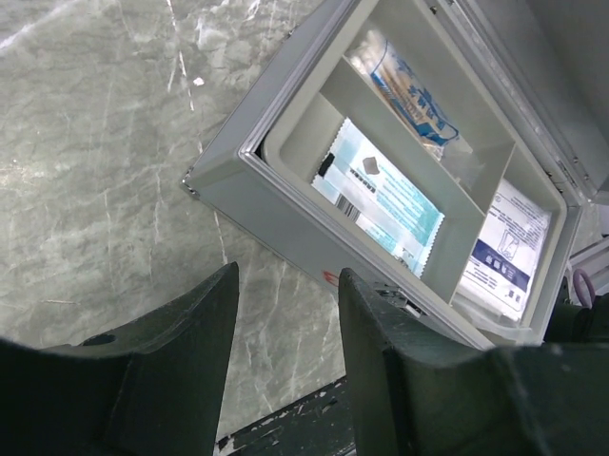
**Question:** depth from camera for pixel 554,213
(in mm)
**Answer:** Roughly 294 millimetres.

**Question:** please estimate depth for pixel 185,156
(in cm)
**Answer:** Somewhere near 25.6 centimetres.

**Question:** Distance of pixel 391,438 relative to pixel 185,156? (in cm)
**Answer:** The distance is about 23.0 centimetres.

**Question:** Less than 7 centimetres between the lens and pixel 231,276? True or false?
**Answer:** False.

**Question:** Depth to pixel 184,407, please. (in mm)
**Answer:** It's roughly 83 millimetres from the lens.

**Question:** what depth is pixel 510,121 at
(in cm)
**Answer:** About 26.9 centimetres.

